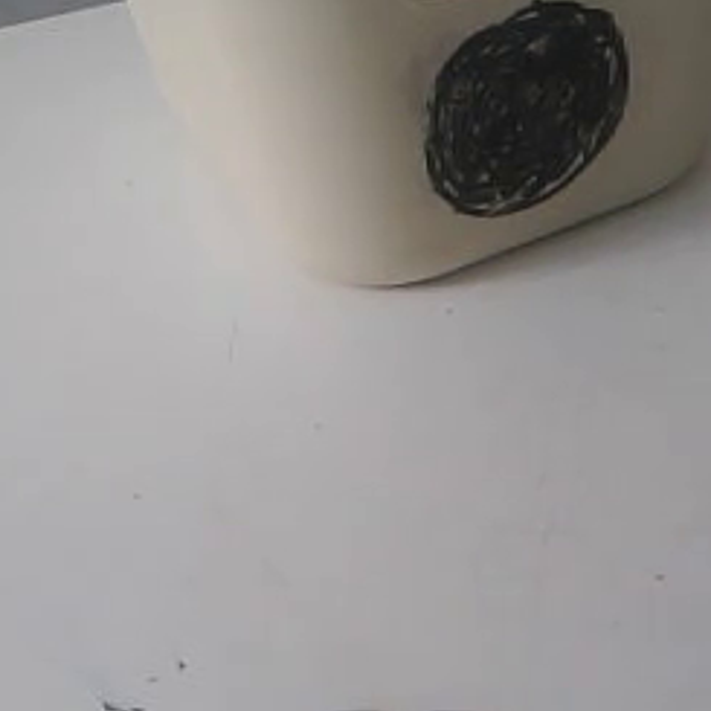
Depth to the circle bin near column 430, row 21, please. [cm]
39.1 centimeters
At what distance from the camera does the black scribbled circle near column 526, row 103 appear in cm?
42.0 centimeters
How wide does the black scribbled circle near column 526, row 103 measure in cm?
6.8 centimeters
